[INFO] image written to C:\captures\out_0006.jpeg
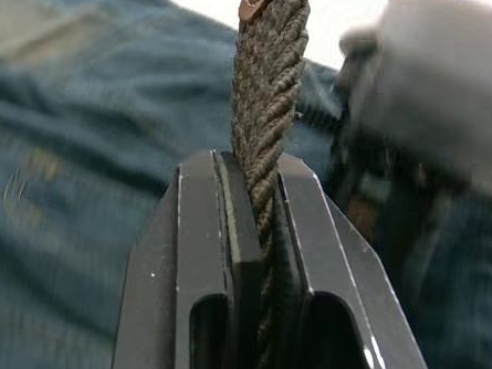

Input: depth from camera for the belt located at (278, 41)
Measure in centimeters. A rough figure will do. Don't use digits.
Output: Eight centimetres.
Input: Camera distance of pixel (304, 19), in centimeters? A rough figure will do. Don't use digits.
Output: Eight centimetres.
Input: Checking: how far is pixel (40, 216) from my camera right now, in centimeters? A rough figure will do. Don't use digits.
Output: Twenty centimetres.
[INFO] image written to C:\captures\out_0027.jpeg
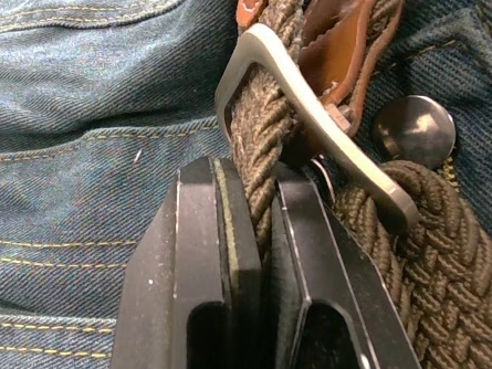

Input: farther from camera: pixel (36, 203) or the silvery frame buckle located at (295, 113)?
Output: Pixel (36, 203).
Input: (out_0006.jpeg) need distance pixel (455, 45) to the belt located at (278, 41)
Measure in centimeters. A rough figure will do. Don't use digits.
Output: Three centimetres.
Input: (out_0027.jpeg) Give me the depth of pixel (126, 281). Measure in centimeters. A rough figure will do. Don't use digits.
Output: Six centimetres.
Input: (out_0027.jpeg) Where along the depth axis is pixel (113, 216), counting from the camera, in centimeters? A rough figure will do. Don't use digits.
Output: Twelve centimetres.
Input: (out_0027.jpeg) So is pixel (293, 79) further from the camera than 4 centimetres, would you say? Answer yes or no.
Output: Yes.
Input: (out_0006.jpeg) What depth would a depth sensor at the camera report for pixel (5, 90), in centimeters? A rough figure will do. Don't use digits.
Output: Twenty-six centimetres.
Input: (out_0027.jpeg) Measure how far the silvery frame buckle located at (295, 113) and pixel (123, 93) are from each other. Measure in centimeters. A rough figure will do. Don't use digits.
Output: Seven centimetres.
